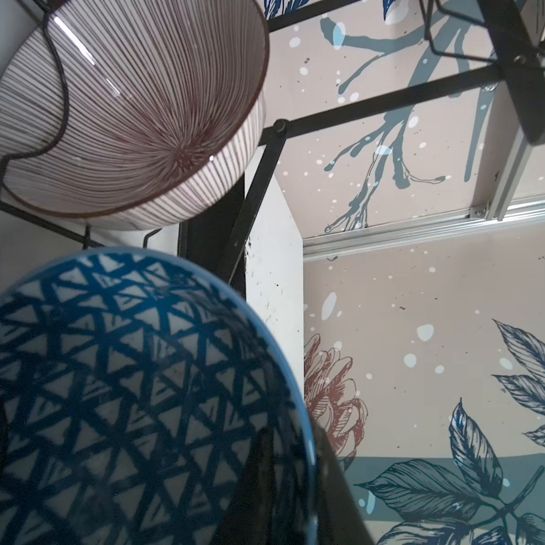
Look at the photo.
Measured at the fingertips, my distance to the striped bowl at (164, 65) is seventeen centimetres.
